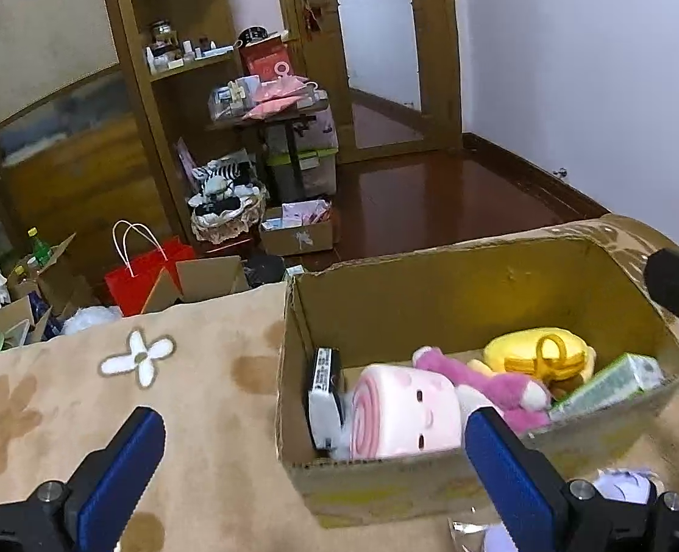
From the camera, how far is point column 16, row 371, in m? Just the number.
0.347

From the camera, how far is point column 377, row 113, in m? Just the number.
1.904

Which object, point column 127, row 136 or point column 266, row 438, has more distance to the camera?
point column 127, row 136

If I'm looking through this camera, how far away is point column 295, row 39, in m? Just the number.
1.498

